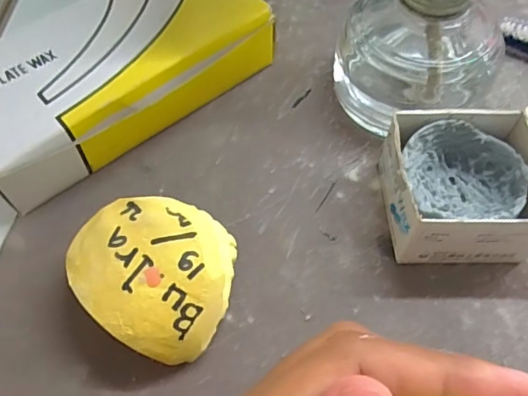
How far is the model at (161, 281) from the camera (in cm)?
18.2
